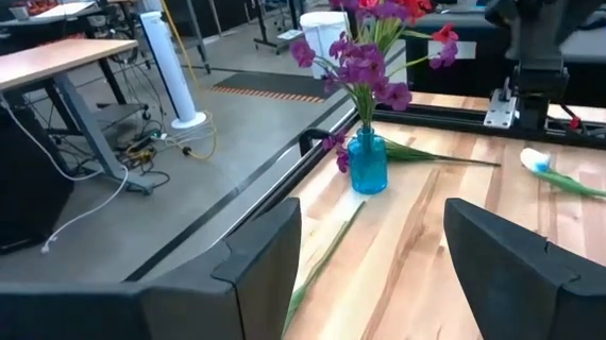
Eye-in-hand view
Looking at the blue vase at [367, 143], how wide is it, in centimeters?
6.0 cm.
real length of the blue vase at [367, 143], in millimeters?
115 mm.
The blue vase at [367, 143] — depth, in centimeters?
55.6 cm.
